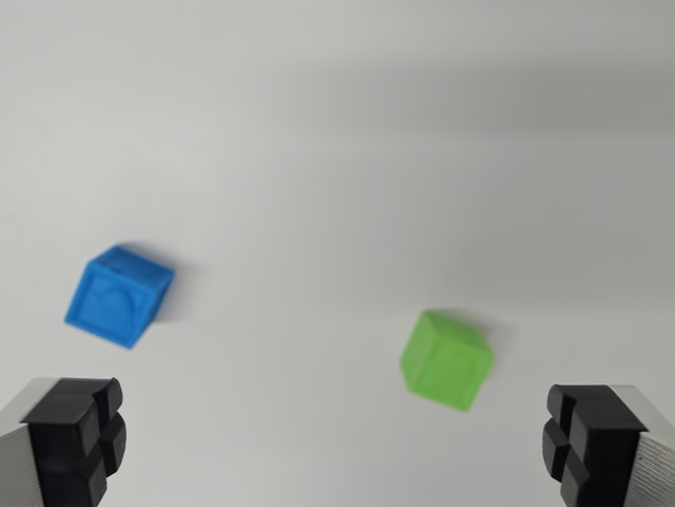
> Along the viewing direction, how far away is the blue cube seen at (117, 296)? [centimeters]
39.8 cm
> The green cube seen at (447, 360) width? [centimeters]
7.3 cm
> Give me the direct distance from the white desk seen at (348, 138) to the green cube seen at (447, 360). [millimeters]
195 mm
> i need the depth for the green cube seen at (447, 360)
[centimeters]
42.9 cm
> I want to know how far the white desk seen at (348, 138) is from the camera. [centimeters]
43.0 cm
